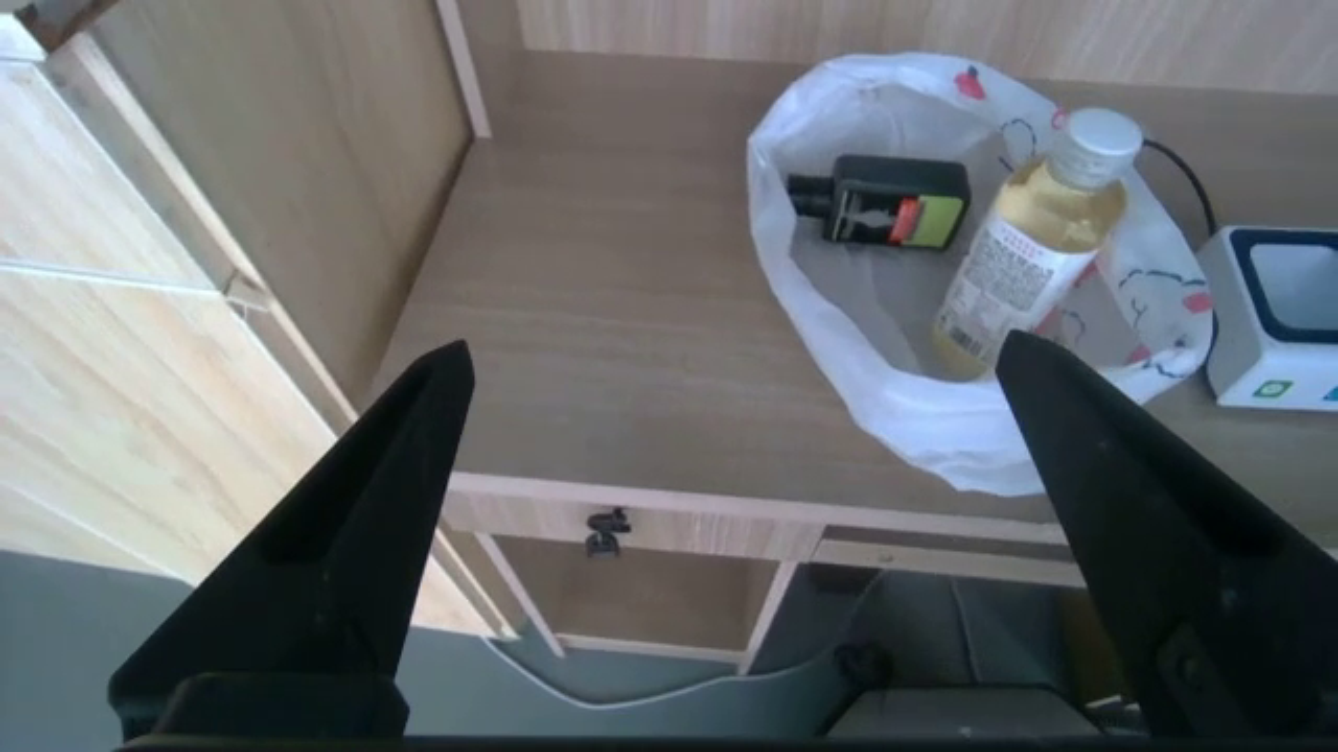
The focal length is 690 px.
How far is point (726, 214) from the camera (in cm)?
54.2
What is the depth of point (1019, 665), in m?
1.001
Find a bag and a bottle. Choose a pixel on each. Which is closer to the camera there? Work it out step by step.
Bag: pixel (923, 105), depth ~ 49.1 cm
Bottle: pixel (1056, 209), depth ~ 35.9 cm
Comparison: 35.9 < 49.1
Closer to the camera: bottle
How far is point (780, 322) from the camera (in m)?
0.481
